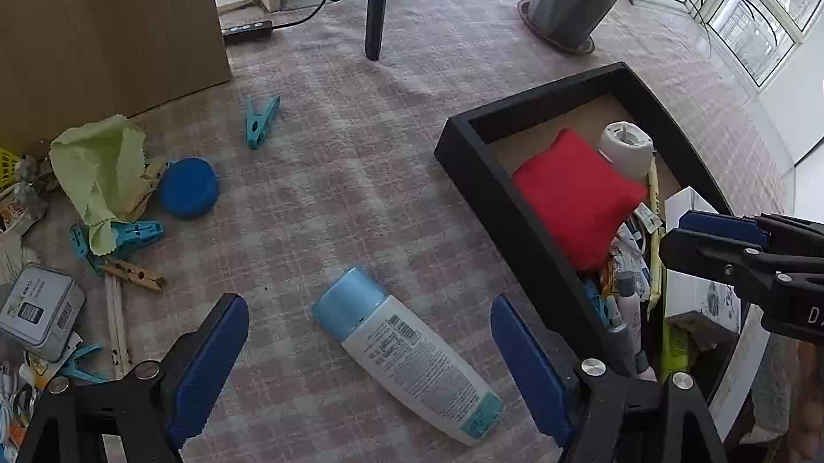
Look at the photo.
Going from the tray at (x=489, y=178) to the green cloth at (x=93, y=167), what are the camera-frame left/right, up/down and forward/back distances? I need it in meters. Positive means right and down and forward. [-0.305, -0.010, -0.030]
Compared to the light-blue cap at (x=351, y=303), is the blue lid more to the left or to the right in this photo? left
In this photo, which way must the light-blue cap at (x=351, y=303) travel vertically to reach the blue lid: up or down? up
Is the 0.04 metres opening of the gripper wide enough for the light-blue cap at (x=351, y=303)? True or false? True.
